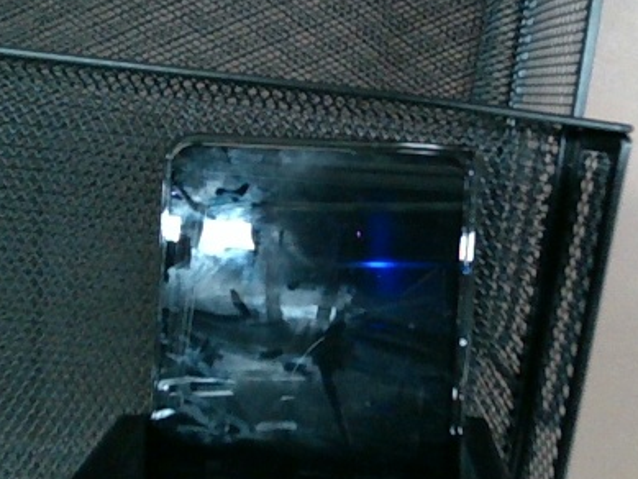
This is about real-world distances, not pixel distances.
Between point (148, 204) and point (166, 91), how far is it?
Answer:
121 mm
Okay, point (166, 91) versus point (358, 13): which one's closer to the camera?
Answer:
Point (166, 91)
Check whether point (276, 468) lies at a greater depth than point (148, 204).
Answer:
No
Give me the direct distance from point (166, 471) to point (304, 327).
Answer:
45 mm
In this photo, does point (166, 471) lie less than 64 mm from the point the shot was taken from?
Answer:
No
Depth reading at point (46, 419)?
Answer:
314 mm
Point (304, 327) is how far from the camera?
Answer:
144 mm
